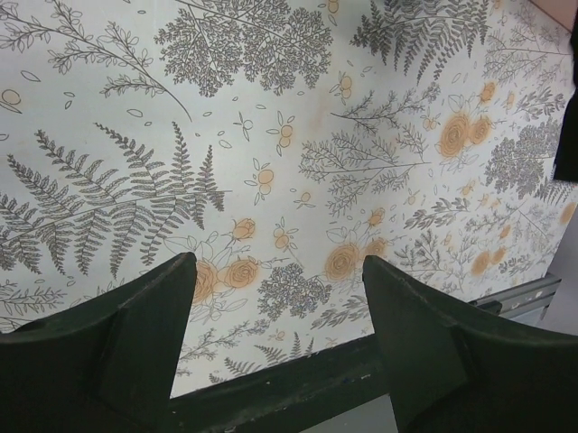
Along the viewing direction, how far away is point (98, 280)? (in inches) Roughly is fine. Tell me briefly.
Along the camera's viewing axis, point (98, 280) is 9 inches out.
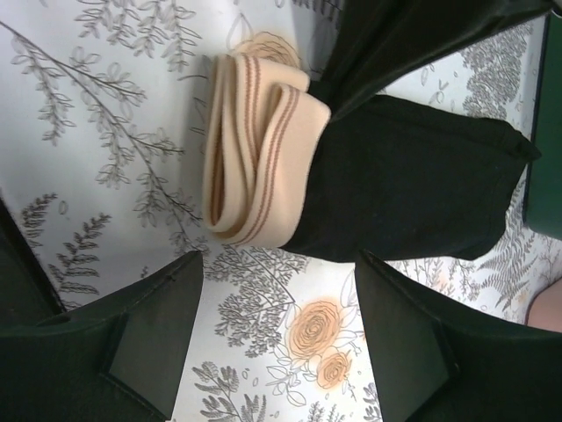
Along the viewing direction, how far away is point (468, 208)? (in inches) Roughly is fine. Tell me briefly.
Along the camera's viewing axis, point (468, 208) is 9 inches out.
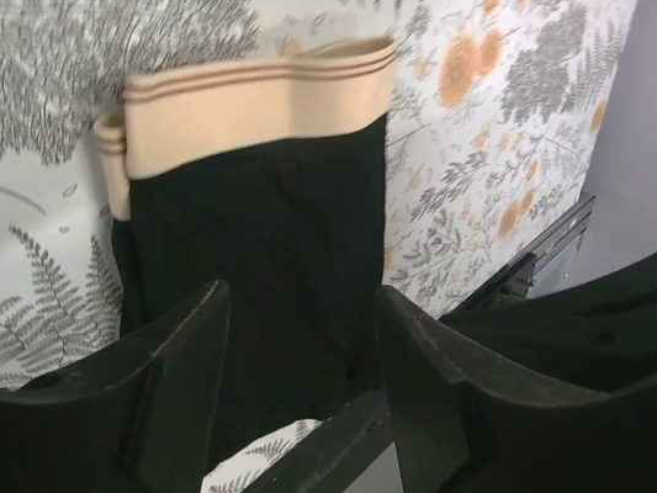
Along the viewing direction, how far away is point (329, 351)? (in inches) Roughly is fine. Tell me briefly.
Along the camera's viewing axis, point (329, 351) is 12 inches out.
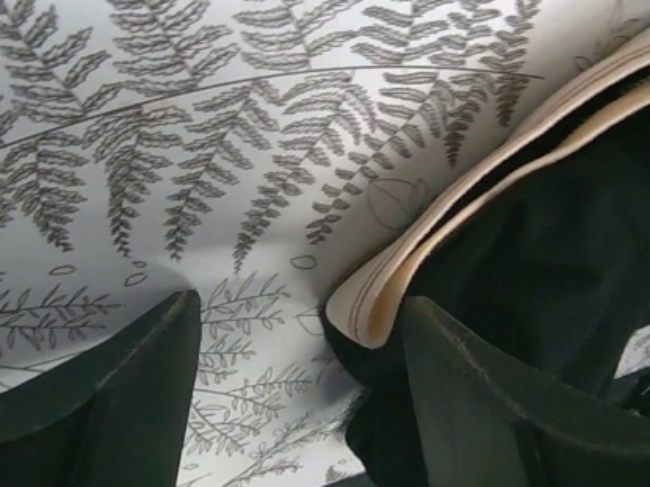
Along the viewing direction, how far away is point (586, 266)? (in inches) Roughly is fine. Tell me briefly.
Along the camera's viewing axis, point (586, 266) is 6 inches out.
